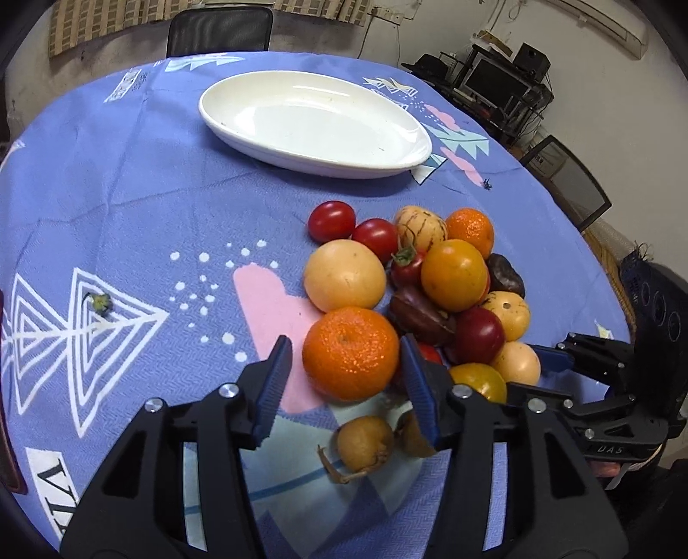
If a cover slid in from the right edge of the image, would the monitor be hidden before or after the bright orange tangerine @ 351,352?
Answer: Before
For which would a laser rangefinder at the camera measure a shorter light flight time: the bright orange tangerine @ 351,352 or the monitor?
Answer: The bright orange tangerine
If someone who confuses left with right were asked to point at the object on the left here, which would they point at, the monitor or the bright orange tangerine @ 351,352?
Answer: The monitor
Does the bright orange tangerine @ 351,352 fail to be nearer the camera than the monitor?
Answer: No
